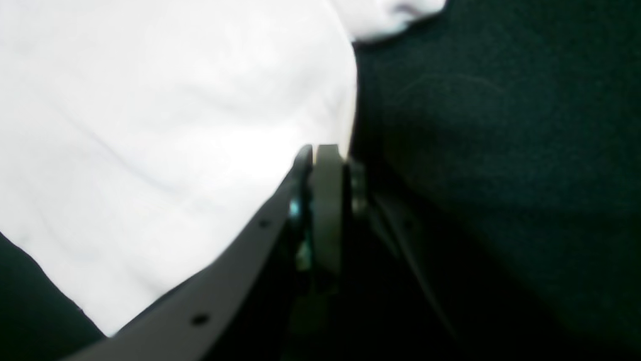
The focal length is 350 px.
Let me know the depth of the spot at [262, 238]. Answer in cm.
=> 7.9 cm, roughly.
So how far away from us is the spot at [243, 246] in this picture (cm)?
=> Its depth is about 7.7 cm.
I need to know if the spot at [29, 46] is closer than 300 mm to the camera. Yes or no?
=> Yes
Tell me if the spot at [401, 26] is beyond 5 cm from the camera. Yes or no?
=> Yes
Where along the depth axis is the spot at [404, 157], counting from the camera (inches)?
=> Looks like 4.4 in.
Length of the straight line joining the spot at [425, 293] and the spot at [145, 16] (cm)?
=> 14.0 cm
